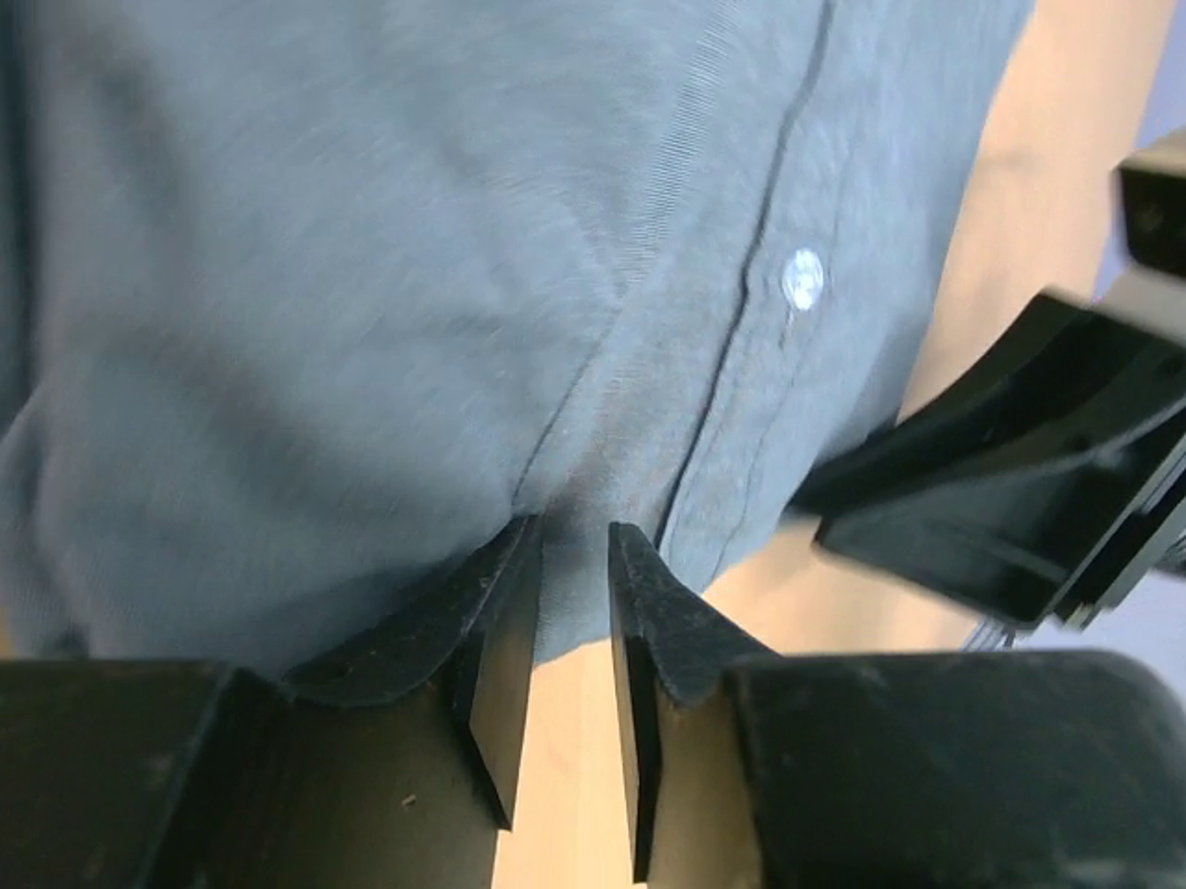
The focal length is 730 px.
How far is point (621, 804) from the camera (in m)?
0.238
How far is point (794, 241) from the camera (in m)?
0.199
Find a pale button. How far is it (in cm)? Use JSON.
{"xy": [801, 280], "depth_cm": 20.7}
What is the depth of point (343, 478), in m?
0.122
